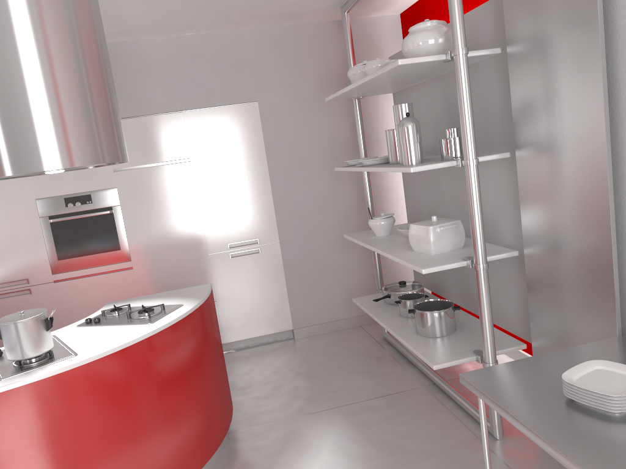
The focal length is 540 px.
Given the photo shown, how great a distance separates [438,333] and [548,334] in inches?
26.5

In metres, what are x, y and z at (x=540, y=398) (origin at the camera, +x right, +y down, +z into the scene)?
(0.74, 0.54, 1.77)

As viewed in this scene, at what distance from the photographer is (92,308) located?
14.1 feet

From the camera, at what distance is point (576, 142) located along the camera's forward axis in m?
2.20

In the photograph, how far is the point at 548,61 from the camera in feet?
7.52

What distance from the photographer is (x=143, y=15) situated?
3.54 m

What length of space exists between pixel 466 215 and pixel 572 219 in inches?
42.5

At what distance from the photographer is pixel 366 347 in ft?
14.0

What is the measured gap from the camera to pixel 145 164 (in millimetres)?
4266

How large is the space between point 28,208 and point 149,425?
2.45 meters

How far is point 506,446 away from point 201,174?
9.63ft

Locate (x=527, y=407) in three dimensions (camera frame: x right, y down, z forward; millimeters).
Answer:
(682, 552, 1727)

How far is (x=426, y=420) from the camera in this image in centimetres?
306

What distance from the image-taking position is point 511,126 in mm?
2750

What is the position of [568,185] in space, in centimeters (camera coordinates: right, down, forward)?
(108, -21, 230)

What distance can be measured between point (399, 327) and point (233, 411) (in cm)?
120

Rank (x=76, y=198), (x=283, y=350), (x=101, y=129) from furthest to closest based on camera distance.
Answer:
(x=283, y=350) > (x=76, y=198) > (x=101, y=129)

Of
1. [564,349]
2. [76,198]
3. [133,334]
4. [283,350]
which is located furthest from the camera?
[283,350]

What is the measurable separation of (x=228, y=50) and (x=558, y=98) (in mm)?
2788

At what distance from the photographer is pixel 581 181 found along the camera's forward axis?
222cm

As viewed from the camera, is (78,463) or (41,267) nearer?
(78,463)

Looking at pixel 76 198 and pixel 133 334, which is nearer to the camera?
pixel 133 334
